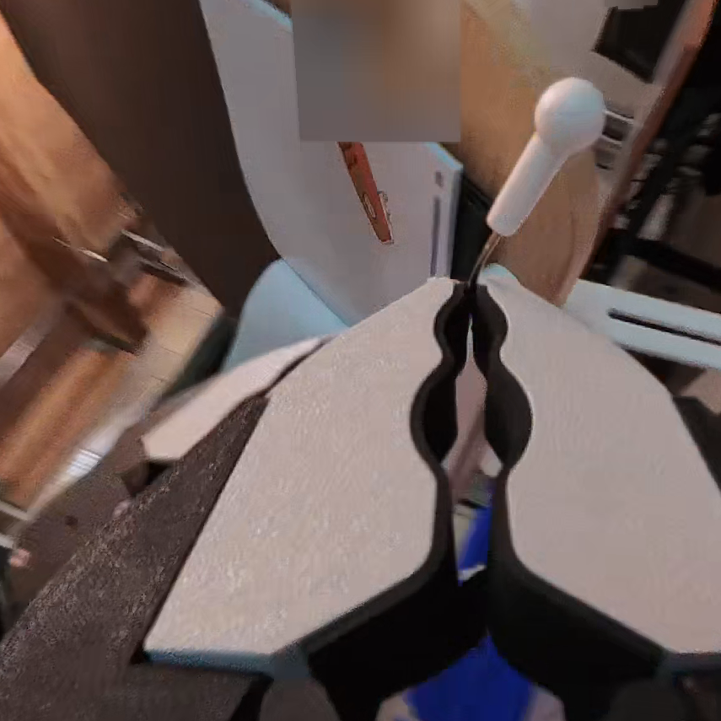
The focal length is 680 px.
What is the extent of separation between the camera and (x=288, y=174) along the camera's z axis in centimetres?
22.7

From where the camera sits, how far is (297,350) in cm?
26.2

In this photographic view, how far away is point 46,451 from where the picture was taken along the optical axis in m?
4.651

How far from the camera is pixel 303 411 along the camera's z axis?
96 mm

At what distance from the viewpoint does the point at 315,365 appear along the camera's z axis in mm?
104

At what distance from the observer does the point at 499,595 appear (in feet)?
0.247

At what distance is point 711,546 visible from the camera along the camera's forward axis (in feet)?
0.228

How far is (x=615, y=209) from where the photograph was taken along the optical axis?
1.817 meters

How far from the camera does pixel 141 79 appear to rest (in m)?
0.299
